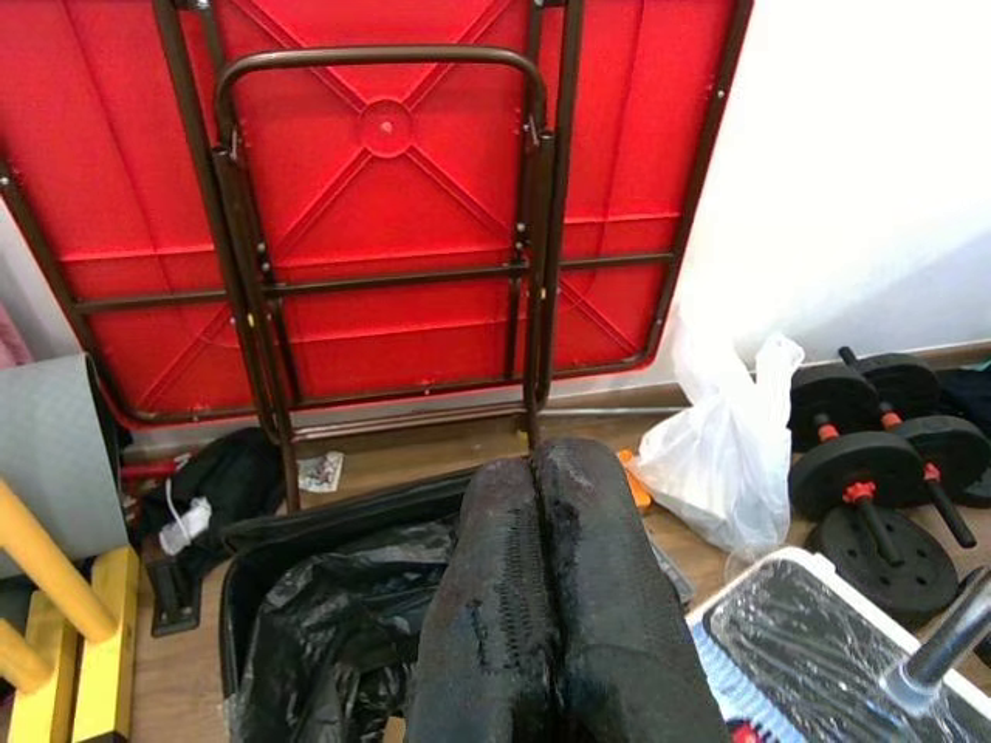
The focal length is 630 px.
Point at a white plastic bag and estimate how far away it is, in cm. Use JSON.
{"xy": [714, 463], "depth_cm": 103.7}
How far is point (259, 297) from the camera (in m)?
0.778
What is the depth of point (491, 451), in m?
1.170
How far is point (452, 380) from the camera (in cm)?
101.8
